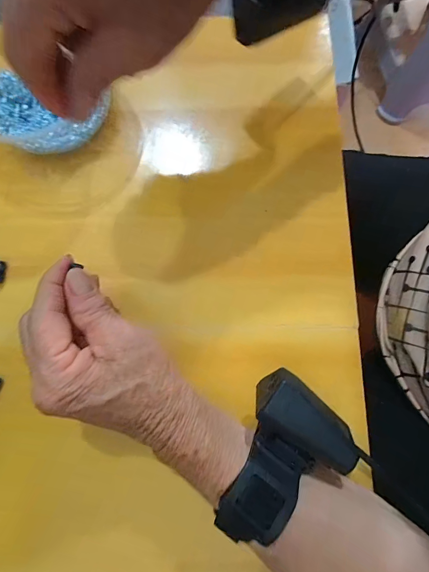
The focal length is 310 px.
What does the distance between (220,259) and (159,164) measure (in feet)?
0.33

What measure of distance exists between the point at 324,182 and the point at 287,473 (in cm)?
22.0

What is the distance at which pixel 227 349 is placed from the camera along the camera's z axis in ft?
0.79

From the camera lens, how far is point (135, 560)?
235 mm

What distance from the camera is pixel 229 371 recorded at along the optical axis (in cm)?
23.3

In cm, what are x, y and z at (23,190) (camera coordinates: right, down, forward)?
(-16.7, -8.4, 26.8)

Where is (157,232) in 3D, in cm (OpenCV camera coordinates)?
(-4.8, -4.6, 26.0)

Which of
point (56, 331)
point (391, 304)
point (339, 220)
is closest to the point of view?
point (56, 331)

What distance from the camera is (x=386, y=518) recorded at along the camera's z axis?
0.20 meters

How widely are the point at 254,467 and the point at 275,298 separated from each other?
11.9 centimetres

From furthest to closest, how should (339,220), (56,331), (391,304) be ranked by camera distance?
(391,304), (339,220), (56,331)

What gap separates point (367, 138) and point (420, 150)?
0.491 ft

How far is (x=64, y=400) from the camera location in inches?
6.75

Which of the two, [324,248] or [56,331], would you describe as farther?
[324,248]

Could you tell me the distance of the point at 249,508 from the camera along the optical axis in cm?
18.9

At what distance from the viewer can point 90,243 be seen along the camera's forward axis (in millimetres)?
260

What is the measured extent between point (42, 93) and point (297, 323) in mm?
226

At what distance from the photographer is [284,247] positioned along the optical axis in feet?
0.85

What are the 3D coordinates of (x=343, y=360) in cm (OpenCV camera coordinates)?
(10.1, 5.7, 24.6)

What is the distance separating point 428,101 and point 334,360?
85.7cm

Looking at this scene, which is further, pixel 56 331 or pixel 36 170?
pixel 36 170

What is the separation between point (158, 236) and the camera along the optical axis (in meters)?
0.26

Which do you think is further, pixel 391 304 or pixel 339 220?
pixel 391 304
